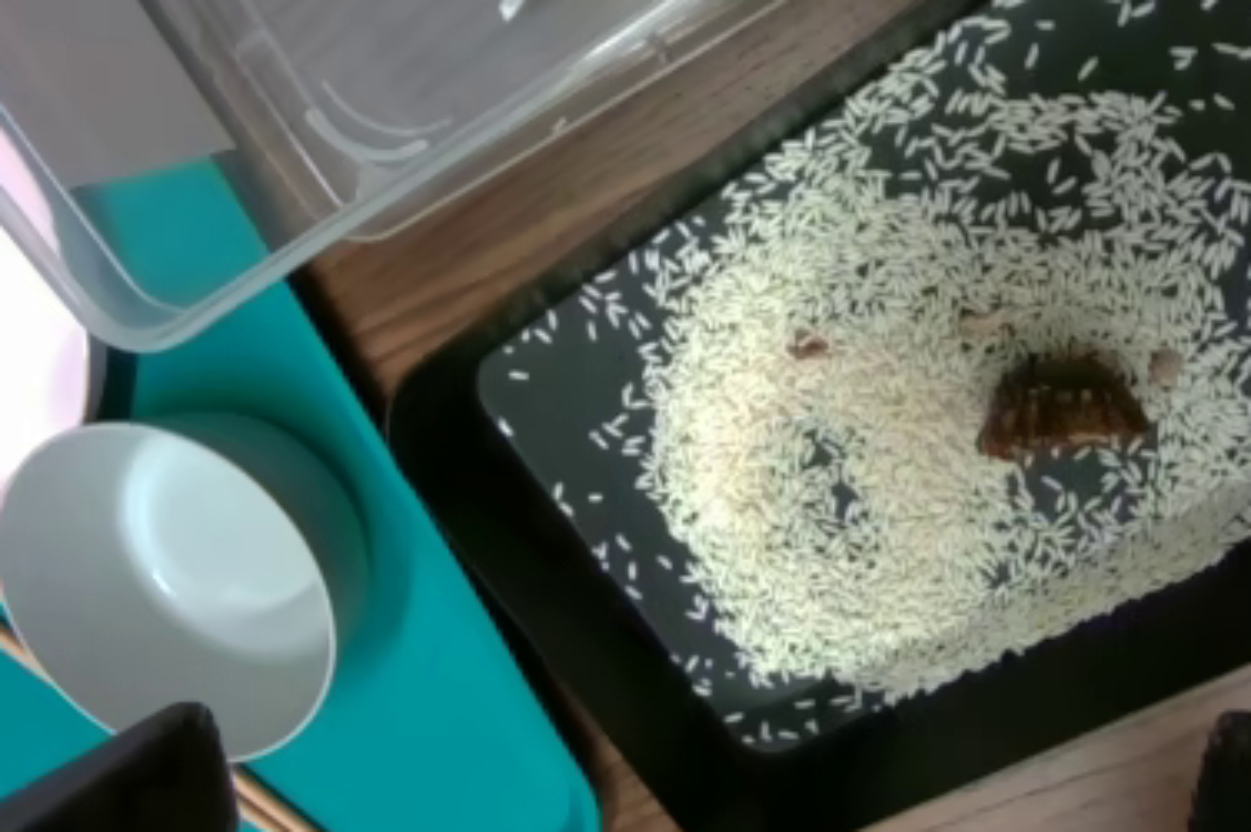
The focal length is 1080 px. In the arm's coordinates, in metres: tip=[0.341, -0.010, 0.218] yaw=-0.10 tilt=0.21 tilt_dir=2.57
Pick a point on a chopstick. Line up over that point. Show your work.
Chopstick: at (267, 813)
Where the gripper would land: (862, 242)
Offset right in the picture ≈ -0.218 m
Offset up in the picture ≈ -0.233 m
Picture right, in the arm's axes = (cos(yaw), sin(yaw)) = (cos(-0.10), sin(-0.10)) = (0.995, -0.100)
Picture up, in the arm's axes = (-sin(yaw), cos(yaw)) = (0.100, 0.995)
Move = offset right * picture right + offset up * picture up = -0.218 * (0.995, -0.100) + (-0.233) * (0.100, 0.995) = (-0.240, -0.210) m
Target = tip + move = (0.341, -0.010) + (-0.240, -0.210) = (0.101, -0.220) m
Length of the move = sqrt((-0.240)^2 + (-0.210)^2) = 0.319 m
Already lined up (within 0.02 m)? 0.319 >= 0.02, so no
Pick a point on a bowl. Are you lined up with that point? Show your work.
Bowl: at (178, 524)
Where the gripper would land: (862, 242)
Offset right in the picture ≈ -0.235 m
Offset up in the picture ≈ -0.110 m
Picture right, in the arm's axes = (cos(yaw), sin(yaw)) = (cos(-0.10), sin(-0.10)) = (0.995, -0.100)
Picture up, in the arm's axes = (-sin(yaw), cos(yaw)) = (0.100, 0.995)
Move = offset right * picture right + offset up * picture up = -0.235 * (0.995, -0.100) + (-0.110) * (0.100, 0.995) = (-0.245, -0.086) m
Target = tip + move = (0.341, -0.010) + (-0.245, -0.086) = (0.096, -0.096) m
Length of the move = sqrt((-0.245)^2 + (-0.086)^2) = 0.260 m
Lined up (within 0.02 m)? 0.260 >= 0.02, so no
